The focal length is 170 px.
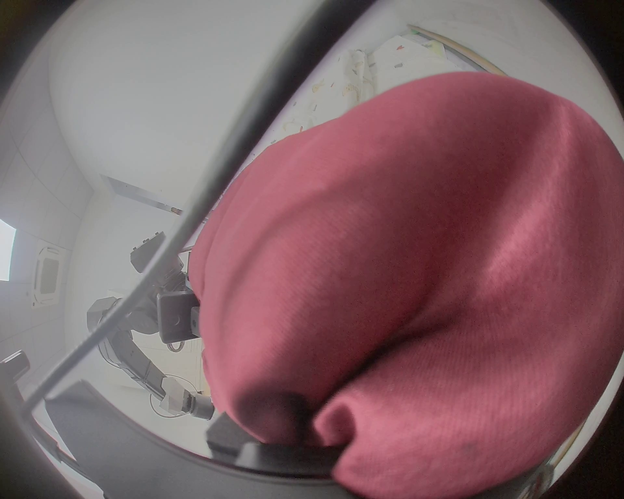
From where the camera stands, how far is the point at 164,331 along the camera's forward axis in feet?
0.391

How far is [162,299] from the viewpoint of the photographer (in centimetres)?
12.4

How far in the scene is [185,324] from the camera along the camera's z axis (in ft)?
0.440

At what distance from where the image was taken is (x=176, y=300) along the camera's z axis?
13.2 cm

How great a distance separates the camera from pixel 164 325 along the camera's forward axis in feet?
0.393
